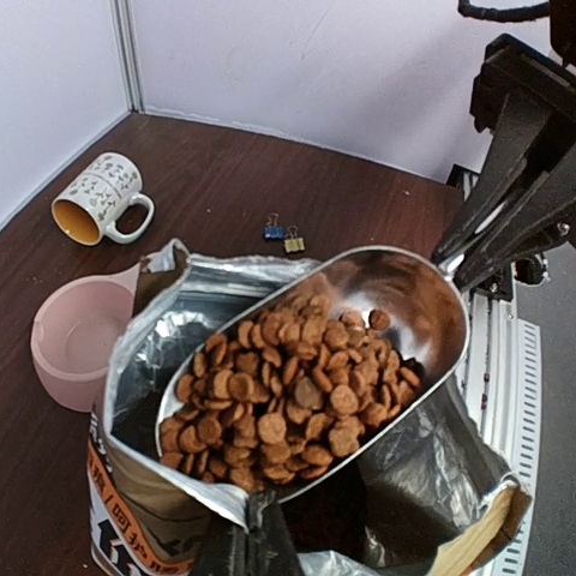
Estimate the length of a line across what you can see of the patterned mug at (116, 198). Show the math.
Actual size ≈ 13.8 cm
Endpoints: (73, 240), (141, 175)
Size in pixels = √((141 - 73)² + (240 - 175)²) = 94 px
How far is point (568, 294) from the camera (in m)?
0.496
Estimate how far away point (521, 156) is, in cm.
11.9
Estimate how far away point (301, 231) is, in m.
0.570
